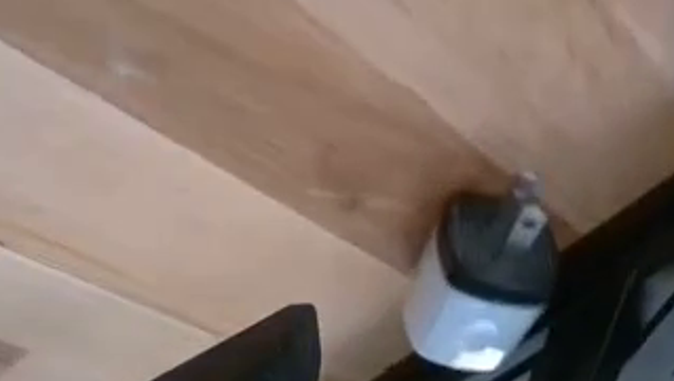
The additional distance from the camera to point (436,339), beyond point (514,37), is one inch.
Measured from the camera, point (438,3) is five inches away.
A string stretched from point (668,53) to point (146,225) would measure five inches.
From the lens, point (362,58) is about six inches away.
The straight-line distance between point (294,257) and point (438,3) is three inches.
